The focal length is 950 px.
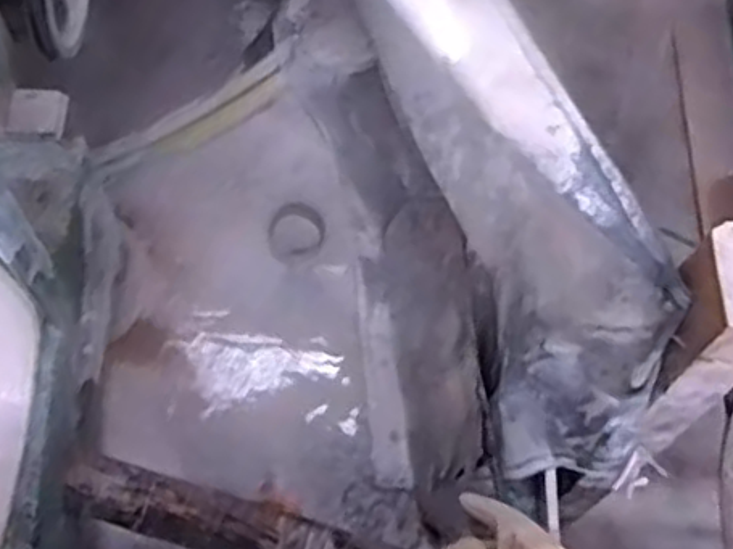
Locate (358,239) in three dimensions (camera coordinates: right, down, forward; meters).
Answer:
(-0.014, -0.057, 1.402)

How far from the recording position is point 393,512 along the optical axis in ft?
4.334

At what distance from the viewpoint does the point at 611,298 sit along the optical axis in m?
0.824

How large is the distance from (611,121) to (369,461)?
58.5 cm

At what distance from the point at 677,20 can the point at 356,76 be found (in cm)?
51.2

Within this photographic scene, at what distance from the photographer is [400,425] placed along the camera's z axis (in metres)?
1.361

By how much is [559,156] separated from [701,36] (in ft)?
1.087

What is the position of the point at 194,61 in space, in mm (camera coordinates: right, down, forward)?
(-272, -337, 1447)

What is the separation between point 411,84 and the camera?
3.403 feet

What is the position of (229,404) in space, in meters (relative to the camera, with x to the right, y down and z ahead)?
(-0.195, 0.178, 1.358)

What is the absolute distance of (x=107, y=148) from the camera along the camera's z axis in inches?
54.07

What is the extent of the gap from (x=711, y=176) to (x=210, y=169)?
2.351ft

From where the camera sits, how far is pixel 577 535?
1.323 m

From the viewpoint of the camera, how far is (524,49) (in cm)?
79.2

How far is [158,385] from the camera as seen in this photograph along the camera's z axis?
135.0cm

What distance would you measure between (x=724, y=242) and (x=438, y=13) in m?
0.311

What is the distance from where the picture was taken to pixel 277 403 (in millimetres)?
1360
